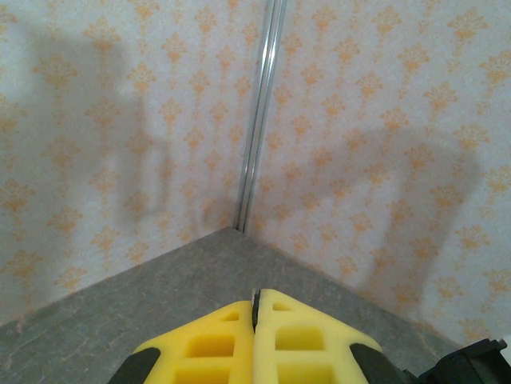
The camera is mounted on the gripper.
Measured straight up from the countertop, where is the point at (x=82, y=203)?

Approx. 18.1 cm.

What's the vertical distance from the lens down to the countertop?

Approx. 46.1 cm.

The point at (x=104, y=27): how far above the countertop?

Approx. 47.9 cm.

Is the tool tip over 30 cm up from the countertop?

Yep.

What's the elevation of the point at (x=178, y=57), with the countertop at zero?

Approx. 45.1 cm.

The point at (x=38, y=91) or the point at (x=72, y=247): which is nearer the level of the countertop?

The point at (x=72, y=247).

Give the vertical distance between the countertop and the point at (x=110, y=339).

Approx. 0.0 cm.

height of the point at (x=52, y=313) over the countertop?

Approx. 0.0 cm.

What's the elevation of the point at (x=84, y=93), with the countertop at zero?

Approx. 37.6 cm.

